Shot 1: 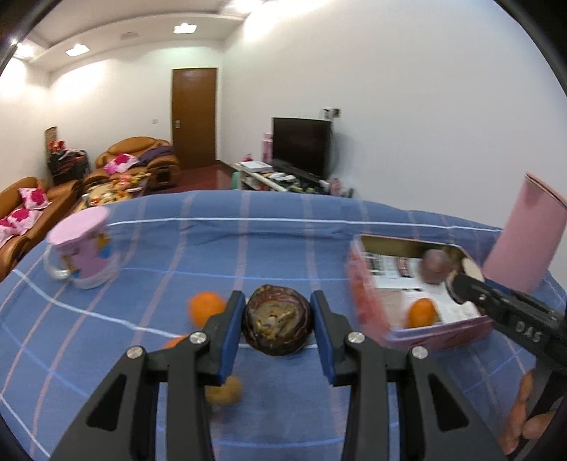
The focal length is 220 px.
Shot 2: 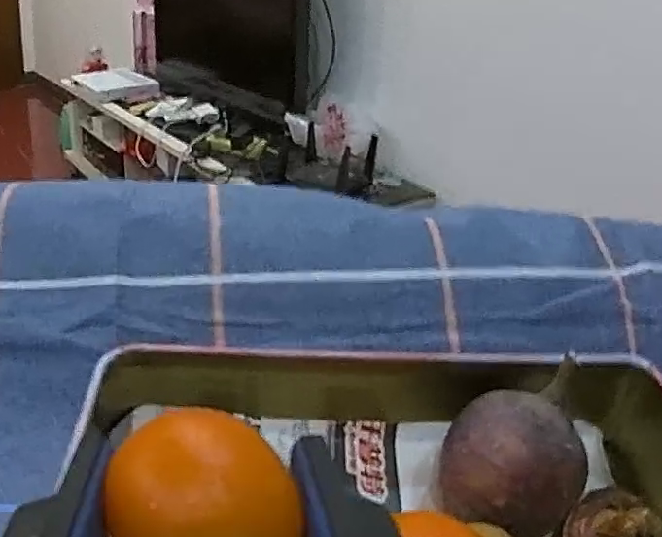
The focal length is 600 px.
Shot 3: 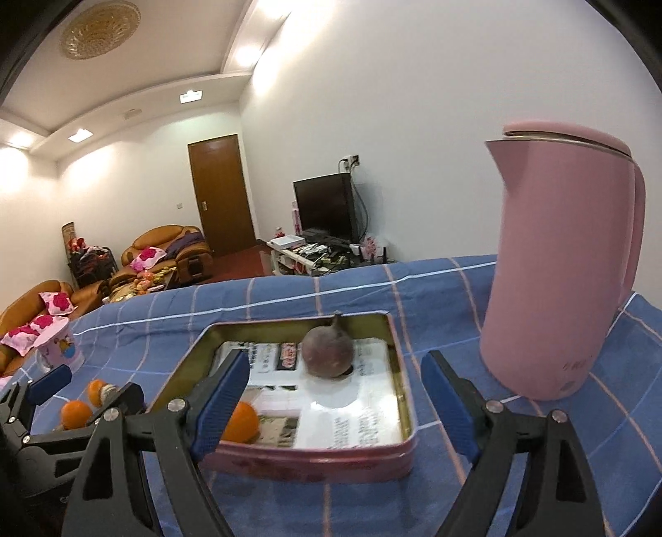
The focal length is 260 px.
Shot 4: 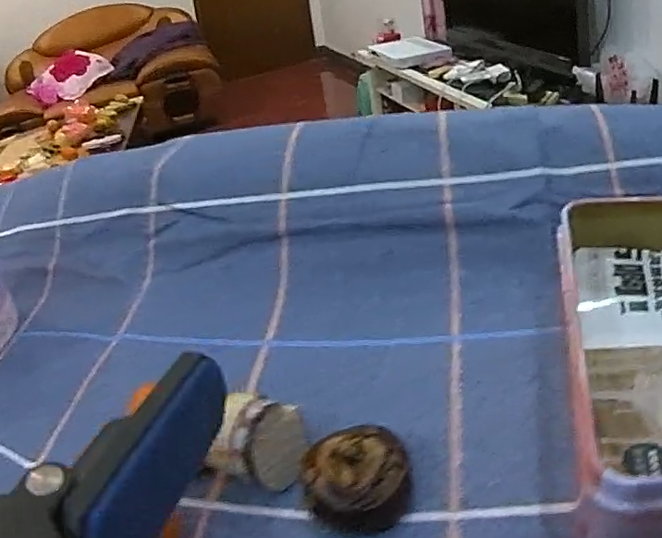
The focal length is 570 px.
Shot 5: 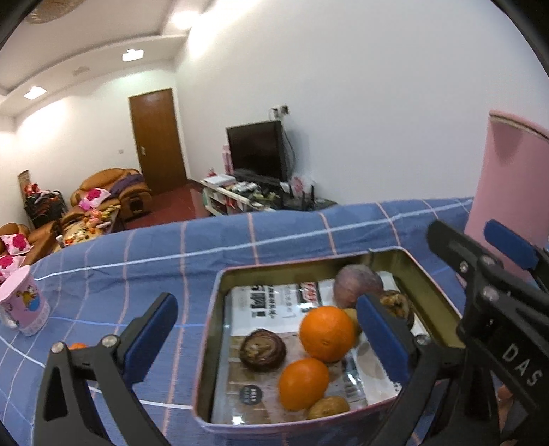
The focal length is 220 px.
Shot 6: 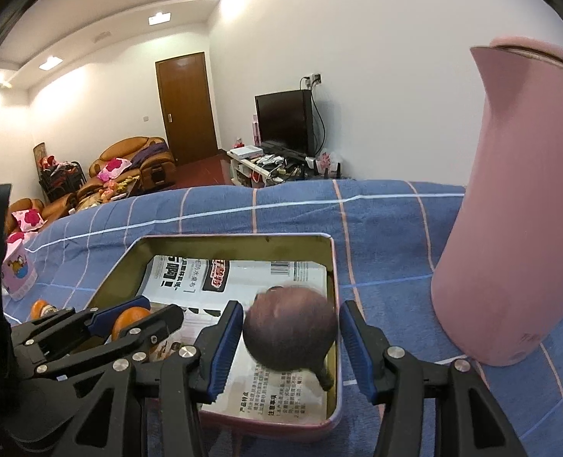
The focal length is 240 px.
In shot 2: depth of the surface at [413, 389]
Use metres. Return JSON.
{"answer_m": 0.20}

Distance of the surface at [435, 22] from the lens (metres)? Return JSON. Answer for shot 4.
{"answer_m": 2.12}

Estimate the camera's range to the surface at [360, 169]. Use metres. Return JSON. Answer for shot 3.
{"answer_m": 1.51}

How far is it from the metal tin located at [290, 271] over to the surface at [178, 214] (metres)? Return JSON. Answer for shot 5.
{"answer_m": 2.86}

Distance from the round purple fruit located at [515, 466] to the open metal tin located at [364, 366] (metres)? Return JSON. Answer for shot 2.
{"answer_m": 0.06}

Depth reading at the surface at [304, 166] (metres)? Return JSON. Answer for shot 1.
{"answer_m": 1.68}

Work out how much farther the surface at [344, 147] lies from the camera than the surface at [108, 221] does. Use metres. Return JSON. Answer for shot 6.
{"answer_m": 1.06}

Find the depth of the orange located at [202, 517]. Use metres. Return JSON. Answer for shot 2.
{"answer_m": 0.09}

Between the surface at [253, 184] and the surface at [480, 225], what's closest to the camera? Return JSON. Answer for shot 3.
{"answer": "surface at [480, 225]"}

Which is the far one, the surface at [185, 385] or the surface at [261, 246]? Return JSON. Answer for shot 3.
{"answer": "surface at [261, 246]"}

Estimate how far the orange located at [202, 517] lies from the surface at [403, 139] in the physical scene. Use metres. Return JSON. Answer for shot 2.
{"answer_m": 1.38}

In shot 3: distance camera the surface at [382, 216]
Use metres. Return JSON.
{"answer_m": 1.47}

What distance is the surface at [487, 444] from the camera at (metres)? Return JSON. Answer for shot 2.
{"answer_m": 0.17}

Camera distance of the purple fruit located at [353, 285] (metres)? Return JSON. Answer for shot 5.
{"answer_m": 0.18}

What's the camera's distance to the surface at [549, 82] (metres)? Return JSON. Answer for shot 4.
{"answer_m": 1.42}

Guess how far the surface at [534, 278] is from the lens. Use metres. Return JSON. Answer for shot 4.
{"answer_m": 0.27}

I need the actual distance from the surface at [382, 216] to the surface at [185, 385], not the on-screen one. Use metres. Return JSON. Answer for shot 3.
{"answer_m": 1.44}

